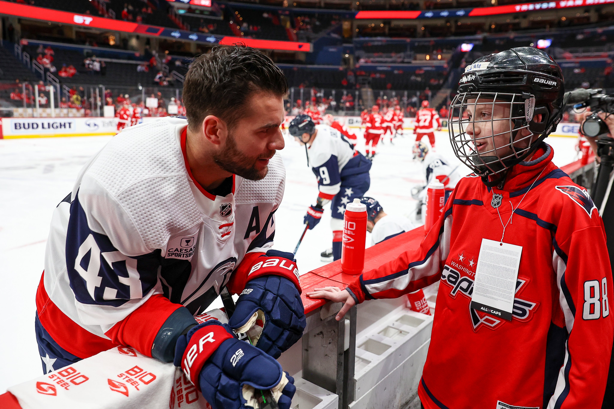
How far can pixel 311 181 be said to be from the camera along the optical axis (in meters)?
7.37

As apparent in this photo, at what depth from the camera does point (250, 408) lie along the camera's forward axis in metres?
0.82

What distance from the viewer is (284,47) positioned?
28.2 m

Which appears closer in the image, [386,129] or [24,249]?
[24,249]

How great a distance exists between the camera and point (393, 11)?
31.6 metres

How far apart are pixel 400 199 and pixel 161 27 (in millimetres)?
23040

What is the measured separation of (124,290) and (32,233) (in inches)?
156

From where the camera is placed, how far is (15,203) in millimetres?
5297

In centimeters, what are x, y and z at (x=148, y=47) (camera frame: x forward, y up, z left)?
(2520, 923, 930)

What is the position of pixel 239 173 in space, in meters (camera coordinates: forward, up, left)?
(1.07, 0.08, 0.17)

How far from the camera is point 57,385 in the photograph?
2.69ft

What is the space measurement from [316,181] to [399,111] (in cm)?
1064

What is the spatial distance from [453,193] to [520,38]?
31.8m

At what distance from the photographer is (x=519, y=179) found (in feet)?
3.69

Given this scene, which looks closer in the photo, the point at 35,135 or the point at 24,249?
the point at 24,249

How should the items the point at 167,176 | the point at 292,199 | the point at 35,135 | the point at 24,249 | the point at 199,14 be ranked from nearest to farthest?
the point at 167,176
the point at 24,249
the point at 292,199
the point at 35,135
the point at 199,14

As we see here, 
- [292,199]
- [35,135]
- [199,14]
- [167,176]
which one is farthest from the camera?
[199,14]

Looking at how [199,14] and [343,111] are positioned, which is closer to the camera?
[343,111]

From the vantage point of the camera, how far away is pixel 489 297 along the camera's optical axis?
114cm

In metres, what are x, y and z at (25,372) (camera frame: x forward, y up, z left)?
(2.10, -0.82, 1.38)

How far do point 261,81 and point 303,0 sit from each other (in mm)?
35779

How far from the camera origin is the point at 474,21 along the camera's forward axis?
31719mm

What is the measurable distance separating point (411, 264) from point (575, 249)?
490 millimetres
